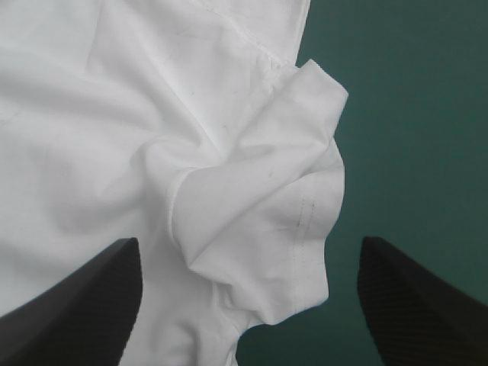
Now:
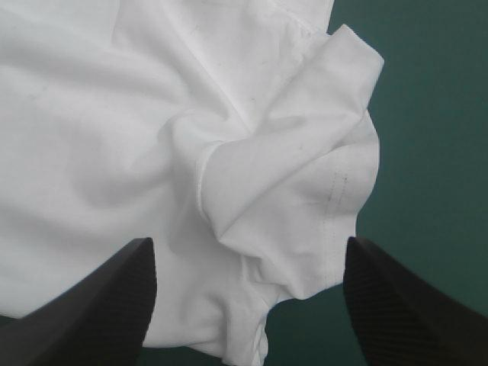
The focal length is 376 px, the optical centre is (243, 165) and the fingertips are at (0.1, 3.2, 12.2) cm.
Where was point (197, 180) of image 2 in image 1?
[169, 206]
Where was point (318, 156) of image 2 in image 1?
[287, 183]
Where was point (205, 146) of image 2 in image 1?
[177, 173]
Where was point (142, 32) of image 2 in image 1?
[116, 60]
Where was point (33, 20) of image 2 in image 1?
[7, 47]
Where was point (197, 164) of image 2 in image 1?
[168, 190]
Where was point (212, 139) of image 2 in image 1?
[184, 165]
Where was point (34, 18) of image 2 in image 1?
[8, 45]
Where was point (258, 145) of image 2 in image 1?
[229, 172]
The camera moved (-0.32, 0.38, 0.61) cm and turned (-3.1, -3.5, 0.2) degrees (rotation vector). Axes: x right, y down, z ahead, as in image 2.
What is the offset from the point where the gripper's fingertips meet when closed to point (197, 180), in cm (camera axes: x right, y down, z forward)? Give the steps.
Same point in image 1: (169, 206)
Lens distortion: small
With the camera's turn undone = (169, 206) rotated by (3.1, 3.5, -0.2) degrees = (193, 185)
Shift in y = 185 − 180 = 5 px, too small to triangulate
Depth ≈ 20.9 cm
Right of the camera = (x − centre x) × depth / focal length = (197 − 243) × 20.9 / 376 = -2.6 cm
Down from the camera = (y − centre y) × depth / focal length = (180 − 165) × 20.9 / 376 = 0.8 cm
Offset = (right, down, depth) − fingertips = (-2.6, 0.8, 20.9) − (0.1, 3.2, 12.2) = (-2.7, -2.4, 8.7) cm
Between the fingers? no
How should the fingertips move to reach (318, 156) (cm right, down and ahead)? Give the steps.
Same point in image 1: (287, 183)
Lens distortion: small
With the camera's turn undone = (287, 183) rotated by (3.1, 3.5, -0.2) degrees = (310, 163)
Shift in x = 310 − 318 = -8 px, too small to triangulate
Depth ≈ 21.2 cm
Right of the camera = (x − centre x) × depth / focal length = (318 − 243) × 21.2 / 376 = 4.2 cm
Down from the camera = (y − centre y) × depth / focal length = (156 − 165) × 21.2 / 376 = -0.5 cm
Offset = (right, down, depth) − fingertips = (4.2, -0.5, 21.2) − (0.1, 3.2, 12.2) = (4.1, -3.7, 9.0) cm
Between the fingers? no
